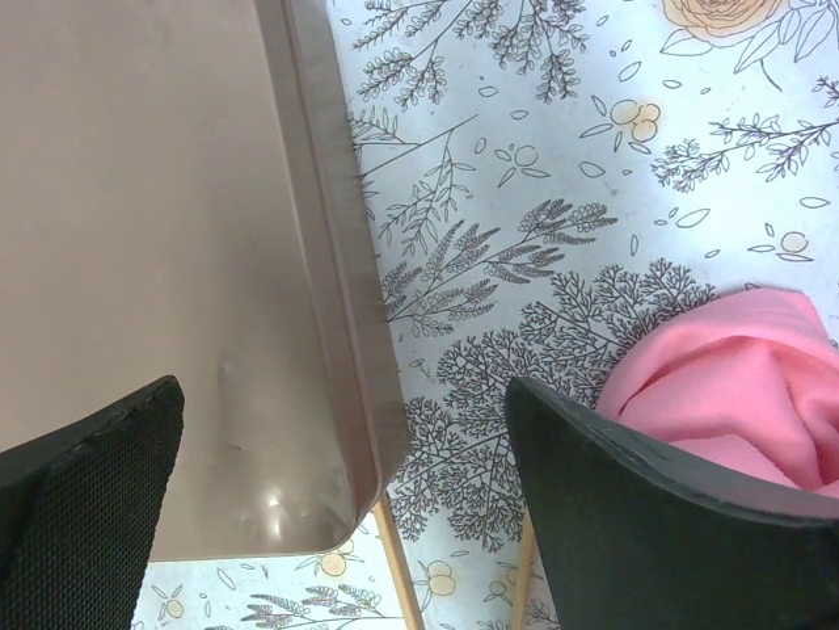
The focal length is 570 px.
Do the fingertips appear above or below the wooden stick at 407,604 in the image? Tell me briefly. In the image, the fingertips are above the wooden stick at 407,604.
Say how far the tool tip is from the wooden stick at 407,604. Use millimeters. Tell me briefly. From the end effector fingertips to the wooden stick at 407,604 it is 135 millimeters.
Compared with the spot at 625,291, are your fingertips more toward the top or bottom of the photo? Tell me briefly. The fingertips are nearer the bottom of the photo than the spot at 625,291.
